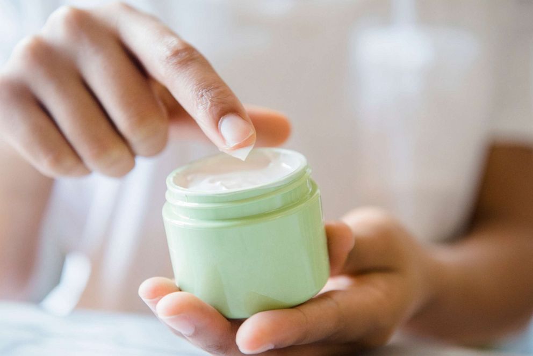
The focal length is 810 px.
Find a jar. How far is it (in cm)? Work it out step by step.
Position in the image: (248, 233)
Endpoints: (167, 185), (325, 280)
Size in pixels = sqrt((325 - 167)^2 + (280 - 185)^2) = 184 px
Actual size: about 7.0 cm
Depth = focal length * actual size / size in pixels = 810 * 7.0 / 184 = 30.8 cm
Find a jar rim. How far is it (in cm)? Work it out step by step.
Position in the image: (235, 191)
Endpoints: (167, 190), (306, 167)
Size in pixels = sqrt((306 - 167)^2 + (190 - 167)^2) = 141 px
Actual size: about 5.3 cm
Depth = focal length * actual size / size in pixels = 810 * 5.3 / 141 = 30.4 cm
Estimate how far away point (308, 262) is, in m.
0.31
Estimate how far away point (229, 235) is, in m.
0.30
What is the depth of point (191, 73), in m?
0.34
